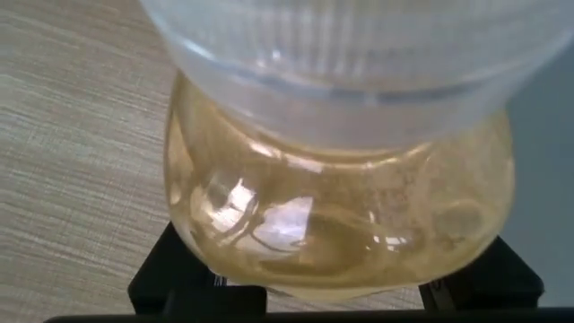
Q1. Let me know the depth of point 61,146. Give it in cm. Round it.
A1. 19

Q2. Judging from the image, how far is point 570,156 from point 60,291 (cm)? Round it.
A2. 35

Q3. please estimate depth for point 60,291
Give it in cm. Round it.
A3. 17

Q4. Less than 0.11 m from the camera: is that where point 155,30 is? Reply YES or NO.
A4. NO.

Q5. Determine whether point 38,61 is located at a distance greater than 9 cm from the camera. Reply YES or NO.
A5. YES.

